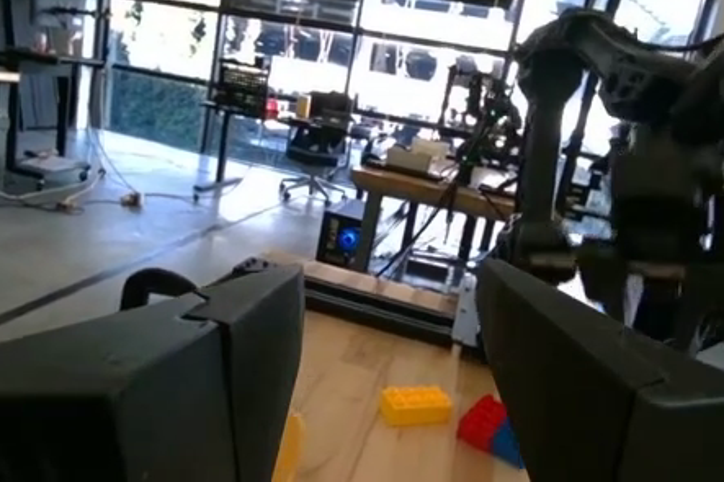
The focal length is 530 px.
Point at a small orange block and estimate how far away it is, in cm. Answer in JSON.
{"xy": [419, 406], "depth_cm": 50.5}
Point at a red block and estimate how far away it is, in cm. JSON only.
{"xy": [484, 417], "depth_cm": 50.0}
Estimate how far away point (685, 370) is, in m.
0.062
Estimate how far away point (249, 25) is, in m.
4.662
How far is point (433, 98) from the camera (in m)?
4.359
